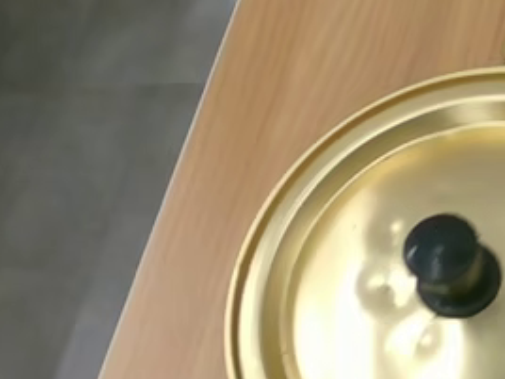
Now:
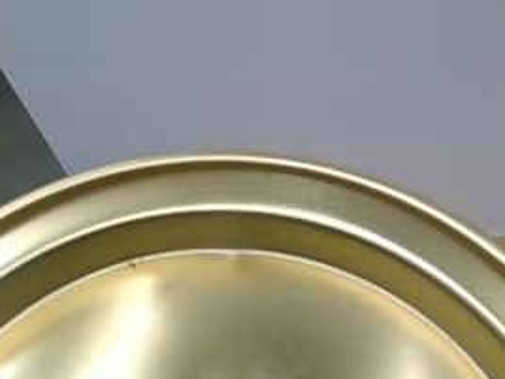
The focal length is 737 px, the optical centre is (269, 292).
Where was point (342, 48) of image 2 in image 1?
out of view
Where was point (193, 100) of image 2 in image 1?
out of view
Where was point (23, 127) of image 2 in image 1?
out of view
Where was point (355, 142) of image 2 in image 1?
out of view
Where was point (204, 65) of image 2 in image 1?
out of view
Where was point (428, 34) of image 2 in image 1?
out of view
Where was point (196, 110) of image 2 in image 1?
out of view
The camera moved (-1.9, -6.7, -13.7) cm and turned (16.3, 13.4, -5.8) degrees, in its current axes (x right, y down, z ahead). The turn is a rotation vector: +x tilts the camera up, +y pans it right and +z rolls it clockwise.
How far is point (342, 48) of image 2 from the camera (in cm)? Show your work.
In image 1: out of view, so can't triangulate
Depth by eye ≈ 47.7 cm
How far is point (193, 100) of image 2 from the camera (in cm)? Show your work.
In image 1: out of view, so can't triangulate
Depth by eye ≈ 55.0 cm
